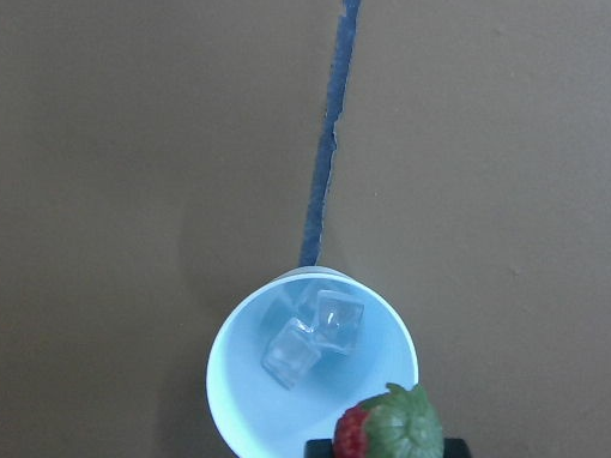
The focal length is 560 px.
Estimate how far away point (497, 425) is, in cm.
29.1
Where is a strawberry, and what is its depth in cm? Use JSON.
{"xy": [385, 431], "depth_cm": 14.7}
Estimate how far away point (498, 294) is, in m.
0.29
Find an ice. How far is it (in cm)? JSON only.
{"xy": [320, 327], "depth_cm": 27.4}
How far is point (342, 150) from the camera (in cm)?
28.8
